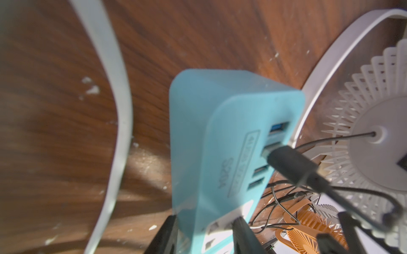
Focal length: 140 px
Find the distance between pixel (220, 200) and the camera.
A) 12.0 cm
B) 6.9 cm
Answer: B) 6.9 cm
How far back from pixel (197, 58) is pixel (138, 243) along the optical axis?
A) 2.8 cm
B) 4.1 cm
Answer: B) 4.1 cm
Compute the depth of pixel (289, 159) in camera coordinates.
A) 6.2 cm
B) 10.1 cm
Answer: A) 6.2 cm
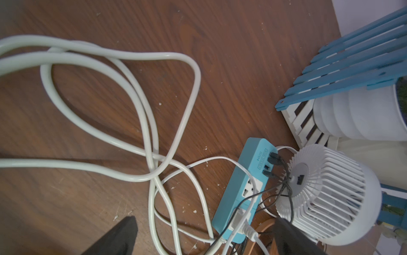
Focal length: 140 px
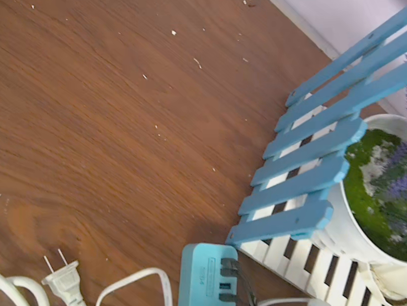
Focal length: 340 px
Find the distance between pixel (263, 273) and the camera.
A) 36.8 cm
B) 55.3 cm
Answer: A) 36.8 cm
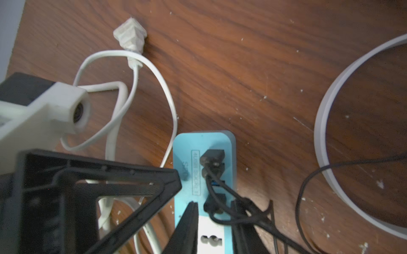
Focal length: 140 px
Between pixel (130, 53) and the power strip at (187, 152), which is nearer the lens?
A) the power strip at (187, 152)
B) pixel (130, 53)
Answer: A) the power strip at (187, 152)
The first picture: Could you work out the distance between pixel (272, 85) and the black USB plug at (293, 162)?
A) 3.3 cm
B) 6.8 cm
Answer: A) 3.3 cm
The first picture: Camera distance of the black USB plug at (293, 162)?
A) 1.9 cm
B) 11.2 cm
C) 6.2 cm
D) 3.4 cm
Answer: C) 6.2 cm
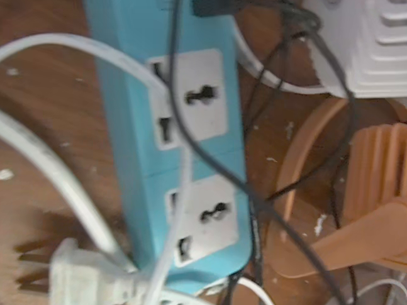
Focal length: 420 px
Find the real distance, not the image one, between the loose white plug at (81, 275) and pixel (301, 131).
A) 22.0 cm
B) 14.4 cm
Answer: B) 14.4 cm
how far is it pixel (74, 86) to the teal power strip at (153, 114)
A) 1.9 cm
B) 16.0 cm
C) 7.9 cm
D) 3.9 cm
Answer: D) 3.9 cm
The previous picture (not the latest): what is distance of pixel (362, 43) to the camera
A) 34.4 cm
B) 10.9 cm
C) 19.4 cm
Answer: B) 10.9 cm
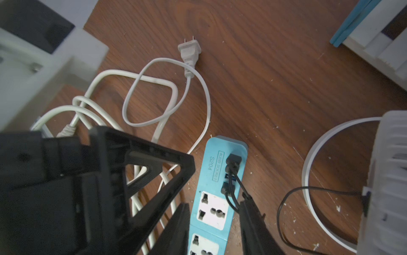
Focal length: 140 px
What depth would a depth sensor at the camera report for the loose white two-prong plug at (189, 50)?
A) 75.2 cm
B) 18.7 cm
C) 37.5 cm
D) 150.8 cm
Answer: B) 18.7 cm
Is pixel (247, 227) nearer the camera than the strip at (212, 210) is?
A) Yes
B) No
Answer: A) Yes
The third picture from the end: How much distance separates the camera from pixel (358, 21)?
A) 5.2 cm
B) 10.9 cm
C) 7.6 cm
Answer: B) 10.9 cm
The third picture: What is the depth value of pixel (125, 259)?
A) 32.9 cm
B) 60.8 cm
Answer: A) 32.9 cm
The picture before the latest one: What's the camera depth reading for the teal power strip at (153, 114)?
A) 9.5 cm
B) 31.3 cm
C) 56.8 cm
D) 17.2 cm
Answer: D) 17.2 cm
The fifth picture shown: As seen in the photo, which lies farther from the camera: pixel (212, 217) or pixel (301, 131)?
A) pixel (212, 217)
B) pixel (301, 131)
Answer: B) pixel (301, 131)
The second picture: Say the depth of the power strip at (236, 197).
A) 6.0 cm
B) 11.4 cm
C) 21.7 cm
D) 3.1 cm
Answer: C) 21.7 cm
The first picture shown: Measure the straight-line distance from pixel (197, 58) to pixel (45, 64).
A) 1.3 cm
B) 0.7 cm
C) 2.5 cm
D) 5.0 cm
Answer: D) 5.0 cm
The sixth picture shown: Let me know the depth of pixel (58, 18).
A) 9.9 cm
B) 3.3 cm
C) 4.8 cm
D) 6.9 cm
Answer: A) 9.9 cm
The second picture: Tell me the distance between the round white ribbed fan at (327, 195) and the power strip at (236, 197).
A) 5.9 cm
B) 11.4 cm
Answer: B) 11.4 cm
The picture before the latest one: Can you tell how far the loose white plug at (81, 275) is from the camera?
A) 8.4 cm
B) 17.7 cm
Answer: B) 17.7 cm
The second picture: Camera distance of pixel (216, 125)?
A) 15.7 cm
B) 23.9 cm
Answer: B) 23.9 cm
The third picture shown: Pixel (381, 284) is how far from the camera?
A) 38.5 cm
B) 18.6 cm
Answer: A) 38.5 cm
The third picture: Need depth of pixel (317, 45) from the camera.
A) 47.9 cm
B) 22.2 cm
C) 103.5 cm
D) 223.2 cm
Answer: A) 47.9 cm
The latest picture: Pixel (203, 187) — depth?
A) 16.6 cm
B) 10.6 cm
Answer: A) 16.6 cm
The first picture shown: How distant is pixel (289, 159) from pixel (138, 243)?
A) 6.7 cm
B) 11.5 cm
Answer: B) 11.5 cm
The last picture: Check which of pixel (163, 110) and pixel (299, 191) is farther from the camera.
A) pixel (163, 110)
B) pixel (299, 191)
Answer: A) pixel (163, 110)
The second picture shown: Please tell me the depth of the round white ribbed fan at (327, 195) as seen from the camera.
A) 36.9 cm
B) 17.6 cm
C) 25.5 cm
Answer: B) 17.6 cm
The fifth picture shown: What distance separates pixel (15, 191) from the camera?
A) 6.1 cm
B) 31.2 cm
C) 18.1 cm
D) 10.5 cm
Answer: C) 18.1 cm
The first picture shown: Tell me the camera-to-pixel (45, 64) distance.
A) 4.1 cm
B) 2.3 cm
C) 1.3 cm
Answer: A) 4.1 cm
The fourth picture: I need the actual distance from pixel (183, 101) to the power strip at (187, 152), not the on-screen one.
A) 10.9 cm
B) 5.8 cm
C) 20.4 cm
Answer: B) 5.8 cm
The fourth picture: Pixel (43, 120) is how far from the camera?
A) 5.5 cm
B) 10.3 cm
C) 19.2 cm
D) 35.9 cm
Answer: B) 10.3 cm
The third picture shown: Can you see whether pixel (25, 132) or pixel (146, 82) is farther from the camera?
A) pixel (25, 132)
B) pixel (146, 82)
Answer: B) pixel (146, 82)
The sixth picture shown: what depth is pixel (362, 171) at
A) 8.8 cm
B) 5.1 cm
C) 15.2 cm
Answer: C) 15.2 cm
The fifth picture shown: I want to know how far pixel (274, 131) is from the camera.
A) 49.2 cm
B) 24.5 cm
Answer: B) 24.5 cm
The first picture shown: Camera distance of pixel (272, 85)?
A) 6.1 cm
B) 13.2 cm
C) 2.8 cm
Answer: A) 6.1 cm
